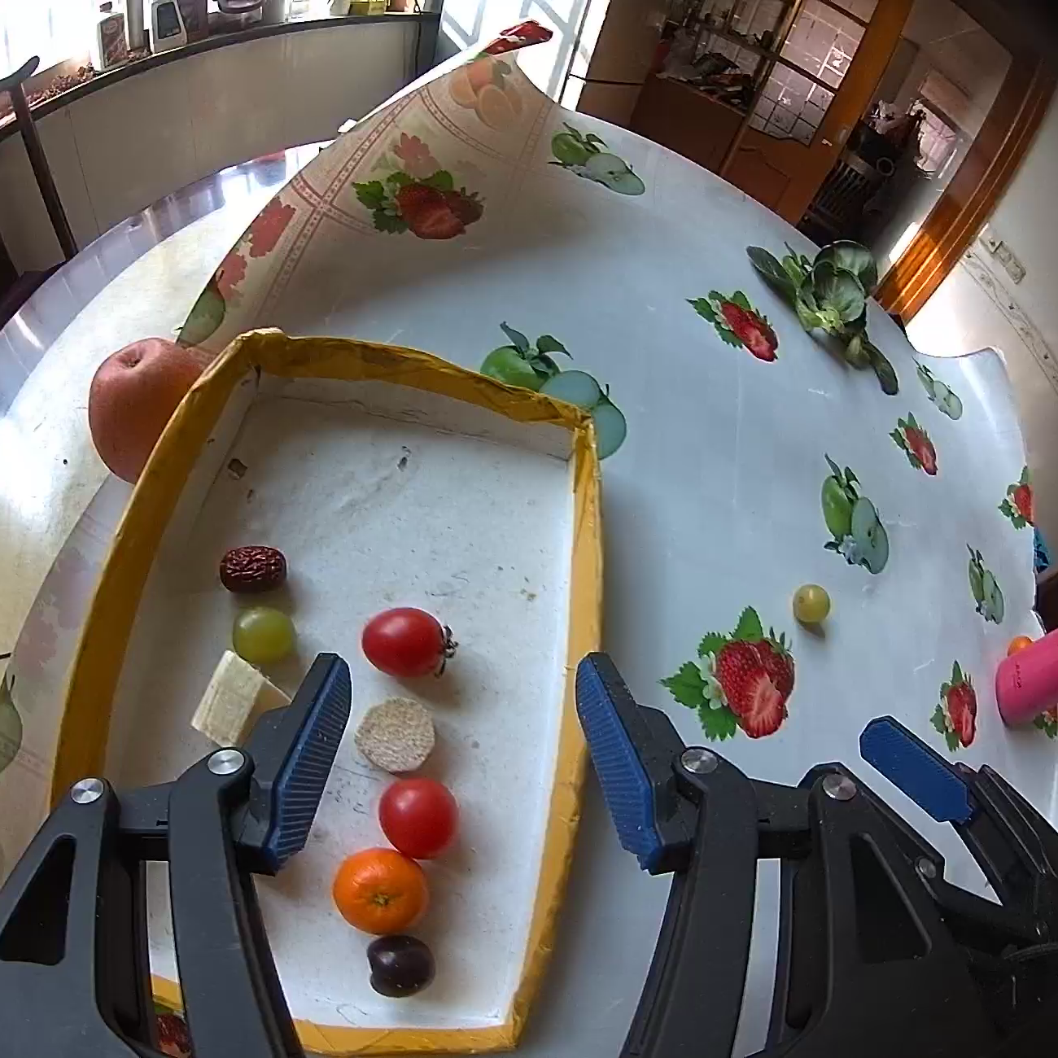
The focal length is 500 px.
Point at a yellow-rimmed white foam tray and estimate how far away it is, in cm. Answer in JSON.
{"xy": [573, 570], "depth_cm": 22.3}
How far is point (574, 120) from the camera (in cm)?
33.9
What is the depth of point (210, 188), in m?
0.423
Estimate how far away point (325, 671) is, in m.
0.110
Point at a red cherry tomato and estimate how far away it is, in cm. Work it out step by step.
Location: (402, 640)
Endpoints: (366, 622), (445, 662)
Span in pixels = √((445 - 366)² + (662 - 622)²) = 89 px
Real span ≈ 3.5 cm
Depth = focal length × real span / span in pixels = 500 × 3.5 / 89 = 19.7 cm
